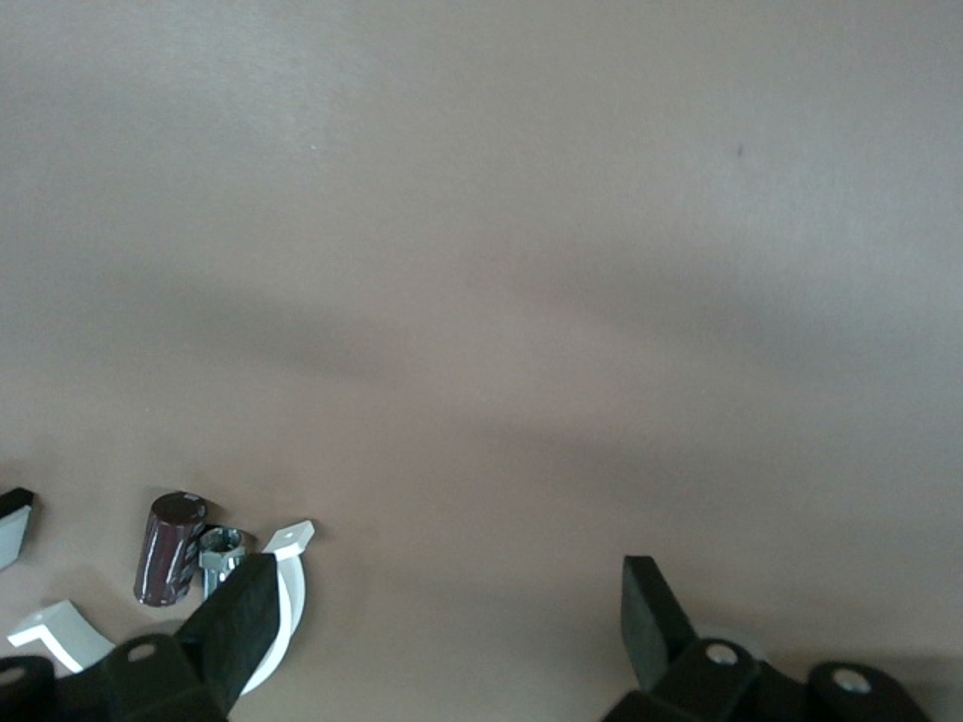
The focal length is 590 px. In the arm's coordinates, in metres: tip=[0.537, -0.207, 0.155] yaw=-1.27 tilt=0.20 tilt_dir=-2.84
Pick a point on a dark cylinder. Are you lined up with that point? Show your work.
Dark cylinder: pixel (170, 548)
Spot straight below the gripper: (466, 396)
Gap right in the image ~ -0.167 m
Gap up in the image ~ -0.080 m
Image right, in the arm's axes = (cos(yaw), sin(yaw)) = (cos(-1.27), sin(-1.27)) = (0.296, -0.955)
Image up, in the arm's axes = (-sin(yaw), cos(yaw)) = (0.955, 0.296)
Move = gap right * image right + gap up * image up = -0.167 * (0.296, -0.955) + (-0.080) * (0.955, 0.296) = (-0.126, 0.136) m
Target = tip + move = (0.537, -0.207) + (-0.126, 0.136) = (0.411, -0.071) m
Length of the move = sqrt((-0.126)**2 + 0.136**2) = 0.185 m
Lined up (within 0.02 m)? 0.185 >= 0.02, so no
